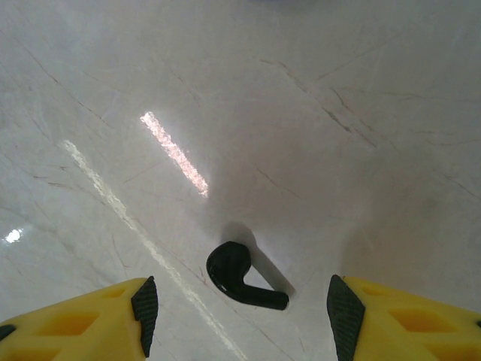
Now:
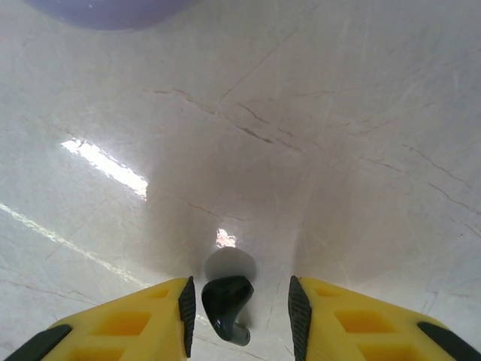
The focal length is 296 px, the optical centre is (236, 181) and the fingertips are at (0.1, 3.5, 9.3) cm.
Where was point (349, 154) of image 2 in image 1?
[423, 163]
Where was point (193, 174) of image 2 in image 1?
[270, 142]
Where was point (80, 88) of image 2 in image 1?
[202, 43]
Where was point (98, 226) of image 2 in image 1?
[174, 166]
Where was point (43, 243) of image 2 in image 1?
[127, 167]
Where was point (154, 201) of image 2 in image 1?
[228, 157]
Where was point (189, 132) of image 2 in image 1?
[278, 103]
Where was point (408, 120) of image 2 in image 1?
out of view
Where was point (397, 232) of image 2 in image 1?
[451, 258]
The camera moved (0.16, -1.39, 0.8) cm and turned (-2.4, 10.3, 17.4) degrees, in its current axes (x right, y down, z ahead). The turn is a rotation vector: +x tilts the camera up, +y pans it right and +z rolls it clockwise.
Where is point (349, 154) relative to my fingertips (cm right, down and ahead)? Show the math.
In image 1: (423, 163)
Lens distortion: small
With the camera's turn undone = (423, 163) rotated by (2.4, -10.3, -17.4) degrees = (343, 110)
Parallax in y = 110 - 154 = -44 px
Pixels from centre = 110 - 181 = -71 px
Depth = (focal length * move down - pixels from centre * move ahead) / parallax = (296 * (-1.39) - (-71) * 0.8) / (-44) = (-411.44 - (-56.8)) / (-44) = -354.64 / (-44) = 8.1 cm
Right of the camera = (x - centre x) * depth / focal length = (349 - 236) * 8.1 / 296 = 3.1 cm
Down from the camera = (y - centre y) * depth / focal length = (154 - 181) * 8.1 / 296 = -0.7 cm
Offset = (right, down, depth) - fingertips = (3.1, -0.7, 8.1) - (0.1, 3.5, 9.3) = (3.0, -4.2, -1.2) cm
Would the fingertips close on that exact spot? no
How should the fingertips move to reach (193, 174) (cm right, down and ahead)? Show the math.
In image 1: (270, 142)
Lens distortion: small
With the camera's turn undone = (270, 142) rotated by (2.4, -10.3, -17.4) degrees = (202, 129)
Parallax in y = 129 - 174 = -45 px
Pixels from centre = 129 - 181 = -52 px
Depth = (focal length * move down - pixels from centre * move ahead) / parallax = (296 * (-1.39) - (-52) * 0.8) / (-45) = (-411.44 - (-41.6)) / (-45) = -369.84 / (-45) = 8.2 cm
Right of the camera = (x - centre x) * depth / focal length = (193 - 236) * 8.2 / 296 = -1.2 cm
Down from the camera = (y - centre y) * depth / focal length = (174 - 181) * 8.2 / 296 = -0.2 cm
Offset = (right, down, depth) - fingertips = (-1.2, -0.2, 8.2) - (0.1, 3.5, 9.3) = (-1.3, -3.7, -1.1) cm
Would the fingertips close on that exact spot? no
